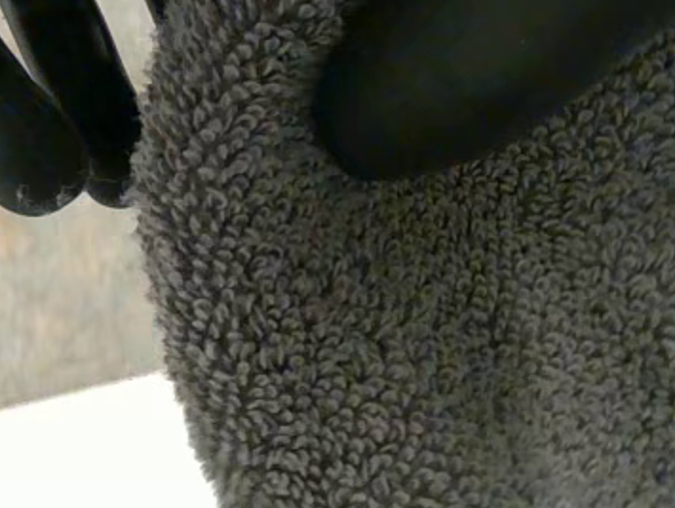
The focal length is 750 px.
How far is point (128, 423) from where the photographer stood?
21.96 inches

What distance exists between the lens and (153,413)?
1.878 feet

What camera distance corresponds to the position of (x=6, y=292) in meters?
0.62

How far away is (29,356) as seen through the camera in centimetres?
63.0

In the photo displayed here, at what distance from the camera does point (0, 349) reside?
2.039 feet

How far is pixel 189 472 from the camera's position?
464 millimetres
